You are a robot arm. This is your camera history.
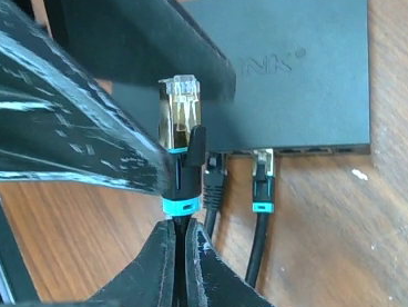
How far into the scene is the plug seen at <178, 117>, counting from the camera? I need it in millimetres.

roughly 134 mm

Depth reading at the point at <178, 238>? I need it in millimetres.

roughly 132 mm

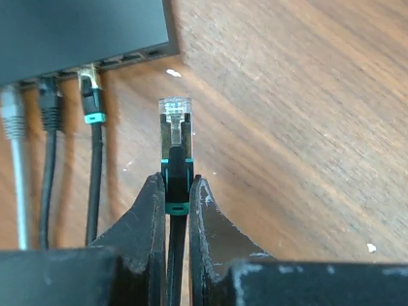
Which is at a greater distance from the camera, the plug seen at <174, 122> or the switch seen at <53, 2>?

the switch

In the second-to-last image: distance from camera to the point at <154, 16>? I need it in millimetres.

roughly 146 mm

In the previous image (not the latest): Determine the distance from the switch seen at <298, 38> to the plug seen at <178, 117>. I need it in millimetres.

roughly 141 mm

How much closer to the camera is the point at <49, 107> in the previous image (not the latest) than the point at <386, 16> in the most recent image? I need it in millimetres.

104 mm

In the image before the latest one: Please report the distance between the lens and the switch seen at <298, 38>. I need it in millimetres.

roughly 251 mm

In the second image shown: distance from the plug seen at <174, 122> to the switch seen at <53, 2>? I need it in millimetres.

roughly 150 mm

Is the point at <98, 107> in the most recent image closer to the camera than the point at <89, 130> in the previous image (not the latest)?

no

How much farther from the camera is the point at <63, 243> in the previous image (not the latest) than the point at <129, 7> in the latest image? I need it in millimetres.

89 mm

